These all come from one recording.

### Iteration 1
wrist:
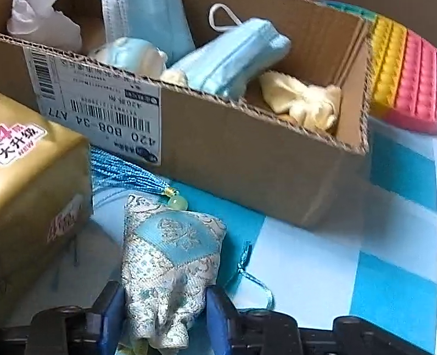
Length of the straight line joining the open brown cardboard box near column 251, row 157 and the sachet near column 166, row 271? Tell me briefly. About 8cm, straight-line.
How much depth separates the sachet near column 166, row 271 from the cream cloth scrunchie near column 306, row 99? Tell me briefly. Something like 11cm.

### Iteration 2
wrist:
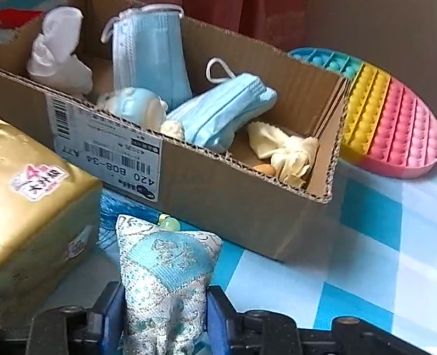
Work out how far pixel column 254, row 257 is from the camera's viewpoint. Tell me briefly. Somewhere near 25cm.
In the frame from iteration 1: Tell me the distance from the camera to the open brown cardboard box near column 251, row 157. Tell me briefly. About 19cm.
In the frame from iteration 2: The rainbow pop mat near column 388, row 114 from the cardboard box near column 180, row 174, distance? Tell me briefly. Looks like 28cm.
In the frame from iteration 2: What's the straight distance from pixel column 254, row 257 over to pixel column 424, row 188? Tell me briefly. They're about 21cm apart.
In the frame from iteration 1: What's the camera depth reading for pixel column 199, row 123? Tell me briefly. Around 18cm.
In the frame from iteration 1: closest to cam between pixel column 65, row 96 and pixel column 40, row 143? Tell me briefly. Pixel column 40, row 143, by the look of it.
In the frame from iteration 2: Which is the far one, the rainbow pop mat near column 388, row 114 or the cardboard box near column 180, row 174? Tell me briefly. The rainbow pop mat is deeper.
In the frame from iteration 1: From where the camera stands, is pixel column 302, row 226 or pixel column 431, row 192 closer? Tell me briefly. It's pixel column 302, row 226.
